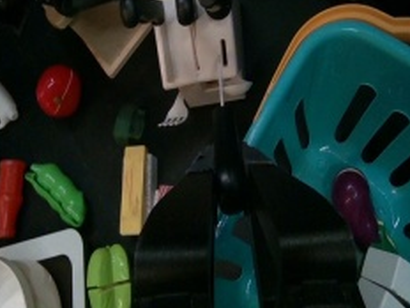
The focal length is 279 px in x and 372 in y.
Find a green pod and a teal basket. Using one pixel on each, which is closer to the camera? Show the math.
Green pod: at (50, 191), depth ≈ 33.7 cm
Teal basket: at (359, 129), depth ≈ 27.6 cm
Comparison: 27.6 < 33.7
Answer: teal basket
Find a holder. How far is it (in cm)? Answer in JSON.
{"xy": [196, 50], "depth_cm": 23.9}
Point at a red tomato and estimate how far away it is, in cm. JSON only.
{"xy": [59, 91], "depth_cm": 34.7}
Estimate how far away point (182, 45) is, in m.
0.241
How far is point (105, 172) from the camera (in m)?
0.347
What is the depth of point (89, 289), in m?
0.301
